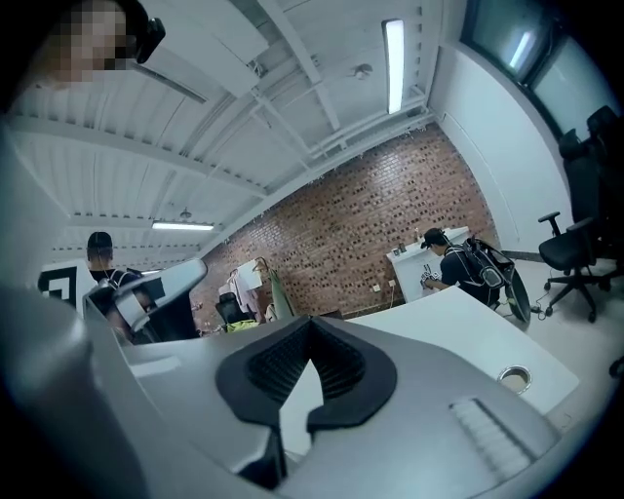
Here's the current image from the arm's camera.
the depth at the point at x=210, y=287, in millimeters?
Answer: 3908 mm from the camera.
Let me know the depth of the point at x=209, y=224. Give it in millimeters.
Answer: Depth: 2654 mm.
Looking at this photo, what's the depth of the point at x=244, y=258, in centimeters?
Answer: The point at x=244, y=258 sits about 320.6 cm away.
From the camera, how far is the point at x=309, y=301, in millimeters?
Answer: The camera is 2572 mm from the point at x=309, y=301.
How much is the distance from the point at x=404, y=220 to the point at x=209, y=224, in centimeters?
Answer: Around 350.3 cm, point to point.
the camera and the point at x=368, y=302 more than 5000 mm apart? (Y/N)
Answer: N
